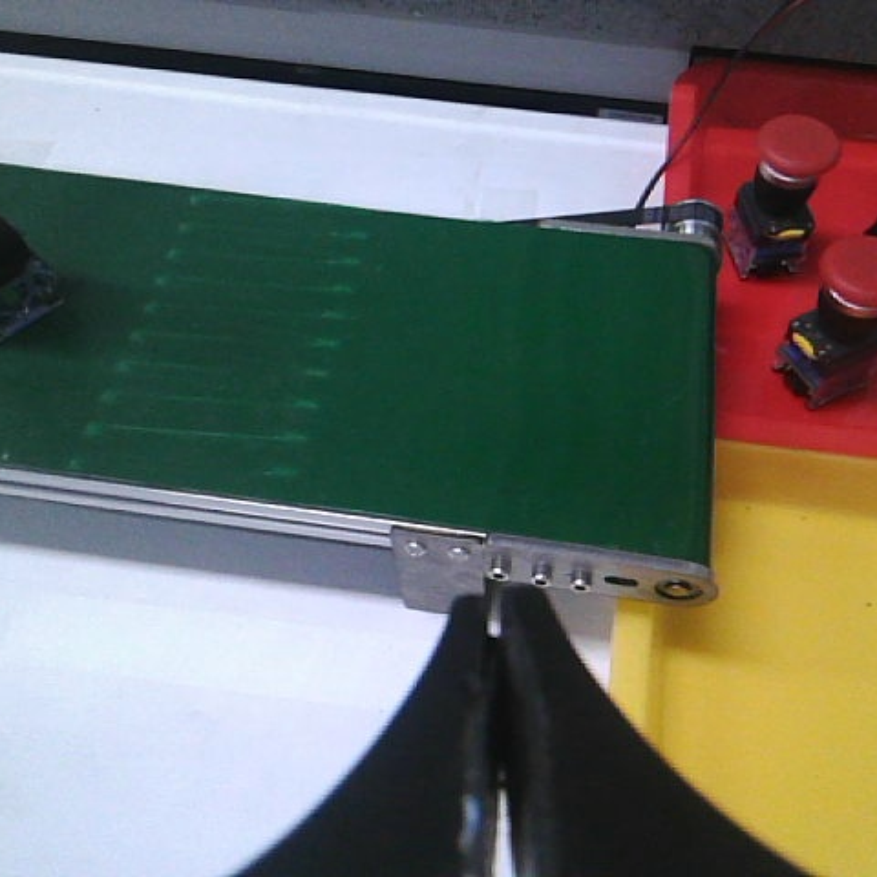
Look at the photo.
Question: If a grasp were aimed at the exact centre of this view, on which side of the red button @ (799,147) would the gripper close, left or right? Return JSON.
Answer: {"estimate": "left"}

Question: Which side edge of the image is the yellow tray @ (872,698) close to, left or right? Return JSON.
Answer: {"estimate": "right"}

